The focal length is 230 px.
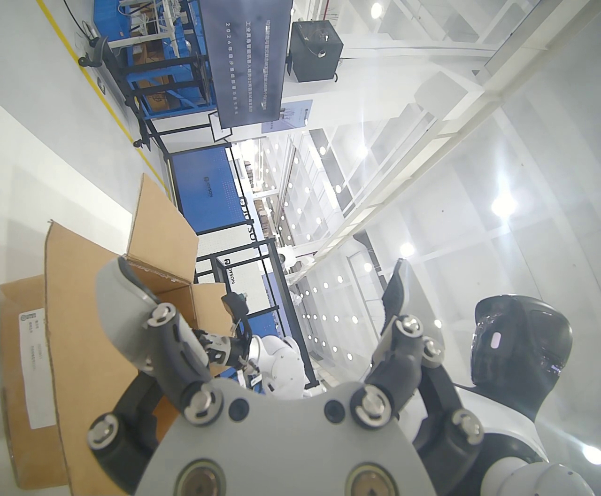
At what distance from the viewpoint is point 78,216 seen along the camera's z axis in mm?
425

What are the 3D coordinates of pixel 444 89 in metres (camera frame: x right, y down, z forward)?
(2.277, -2.347, 3.052)

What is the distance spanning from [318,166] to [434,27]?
327.1 cm

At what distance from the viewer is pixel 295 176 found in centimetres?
634.2

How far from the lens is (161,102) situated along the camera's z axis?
2.73m

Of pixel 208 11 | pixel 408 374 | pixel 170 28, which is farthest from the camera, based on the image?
pixel 170 28

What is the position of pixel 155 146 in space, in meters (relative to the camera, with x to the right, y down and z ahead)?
(-1.975, -1.583, 3.289)

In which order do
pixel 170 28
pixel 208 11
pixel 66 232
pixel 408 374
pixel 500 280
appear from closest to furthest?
pixel 408 374, pixel 66 232, pixel 208 11, pixel 170 28, pixel 500 280

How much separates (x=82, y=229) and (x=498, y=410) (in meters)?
0.85

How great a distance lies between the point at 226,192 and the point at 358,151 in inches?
129.14

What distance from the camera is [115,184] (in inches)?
74.33

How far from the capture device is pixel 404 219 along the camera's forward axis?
15.958ft

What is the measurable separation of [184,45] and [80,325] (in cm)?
338.6

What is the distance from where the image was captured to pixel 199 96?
2798 millimetres

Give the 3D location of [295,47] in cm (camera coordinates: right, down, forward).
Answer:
(10.7, -258.9, 272.1)

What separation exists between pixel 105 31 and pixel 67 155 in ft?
6.01

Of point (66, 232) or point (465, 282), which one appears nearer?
point (66, 232)

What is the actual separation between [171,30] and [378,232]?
4.92 metres

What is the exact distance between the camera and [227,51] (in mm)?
2060

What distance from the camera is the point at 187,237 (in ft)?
1.59

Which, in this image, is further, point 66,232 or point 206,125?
point 206,125

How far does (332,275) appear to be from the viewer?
6.54m

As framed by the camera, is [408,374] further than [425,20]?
No
